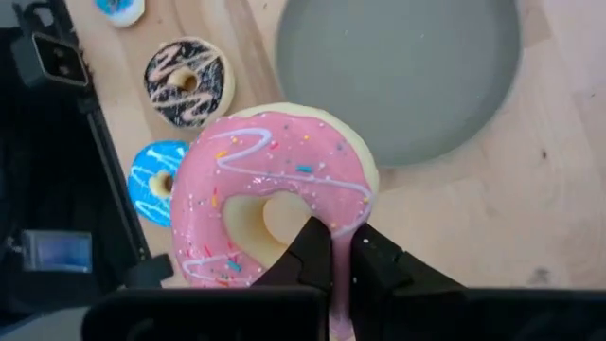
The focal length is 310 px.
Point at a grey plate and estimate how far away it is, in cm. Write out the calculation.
Location: (402, 64)
Endpoints: (280, 82), (510, 82)
Span in the image = 510 - 280 = 230 px
True span: about 18.7 cm
Distance from the camera = focal length * true span / span in the image = 310 * 18.7 / 230 = 25.2 cm
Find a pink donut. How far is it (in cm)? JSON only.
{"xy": [280, 148], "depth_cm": 9.0}
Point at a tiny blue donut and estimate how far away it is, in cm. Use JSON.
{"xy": [158, 157], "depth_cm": 27.4}
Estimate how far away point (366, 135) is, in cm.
26.1
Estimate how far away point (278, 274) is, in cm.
6.3
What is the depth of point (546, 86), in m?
0.248
